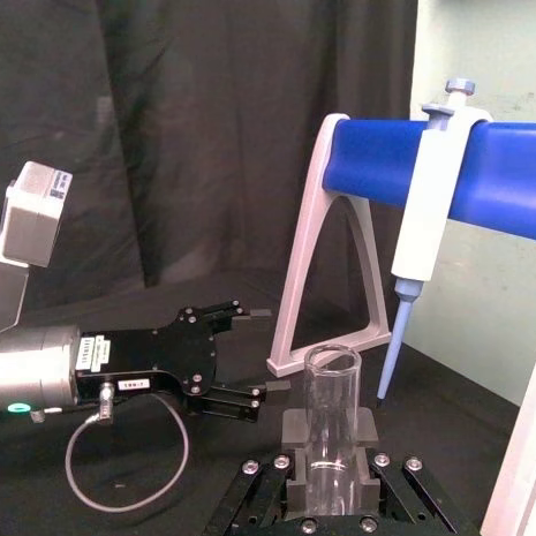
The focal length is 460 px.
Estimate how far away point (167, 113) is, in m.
0.680
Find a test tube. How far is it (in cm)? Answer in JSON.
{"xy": [331, 363], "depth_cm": 14.2}
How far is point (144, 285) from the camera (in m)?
0.751
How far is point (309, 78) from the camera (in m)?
0.744
